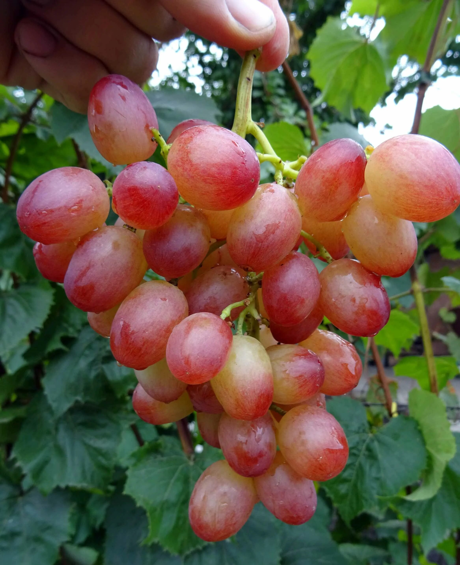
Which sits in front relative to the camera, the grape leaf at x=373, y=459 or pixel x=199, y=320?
pixel x=199, y=320

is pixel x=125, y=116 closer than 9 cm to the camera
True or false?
False.

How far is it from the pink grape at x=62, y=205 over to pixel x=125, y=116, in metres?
0.038

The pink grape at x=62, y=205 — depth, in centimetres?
17.3

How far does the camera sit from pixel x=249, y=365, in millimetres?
168

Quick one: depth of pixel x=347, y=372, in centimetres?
18.6

